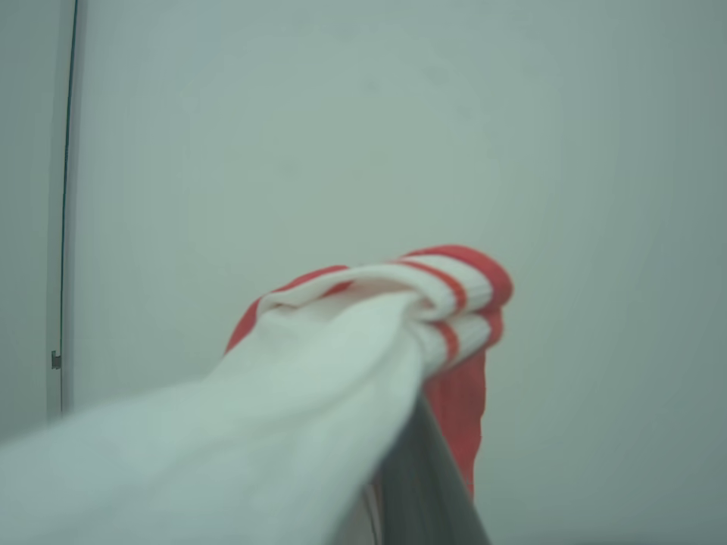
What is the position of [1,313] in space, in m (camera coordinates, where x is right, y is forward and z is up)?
(-0.638, 0.632, -0.071)

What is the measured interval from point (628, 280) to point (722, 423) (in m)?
0.231

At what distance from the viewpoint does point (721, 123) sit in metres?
0.468

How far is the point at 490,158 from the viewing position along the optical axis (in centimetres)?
54.0

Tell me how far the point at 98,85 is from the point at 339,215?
0.536 metres

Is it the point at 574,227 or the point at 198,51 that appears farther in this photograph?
the point at 198,51

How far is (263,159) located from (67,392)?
0.603m

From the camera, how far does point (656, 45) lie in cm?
49.1

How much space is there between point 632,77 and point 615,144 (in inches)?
3.62

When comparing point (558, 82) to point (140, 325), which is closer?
point (558, 82)

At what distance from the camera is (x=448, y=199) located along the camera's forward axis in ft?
1.815

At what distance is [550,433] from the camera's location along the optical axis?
50.7 centimetres

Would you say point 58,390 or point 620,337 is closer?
point 620,337

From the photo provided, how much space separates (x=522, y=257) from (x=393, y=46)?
14.62 inches

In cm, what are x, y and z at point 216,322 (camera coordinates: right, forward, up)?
(-25.3, 63.8, -8.6)

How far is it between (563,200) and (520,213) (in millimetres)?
59

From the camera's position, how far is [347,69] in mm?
594

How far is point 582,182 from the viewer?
1.673 ft

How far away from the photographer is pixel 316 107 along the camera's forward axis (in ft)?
1.985

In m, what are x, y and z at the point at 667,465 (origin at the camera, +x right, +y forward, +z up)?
(0.422, 0.468, -0.267)

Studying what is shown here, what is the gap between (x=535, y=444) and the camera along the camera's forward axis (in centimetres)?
51.1
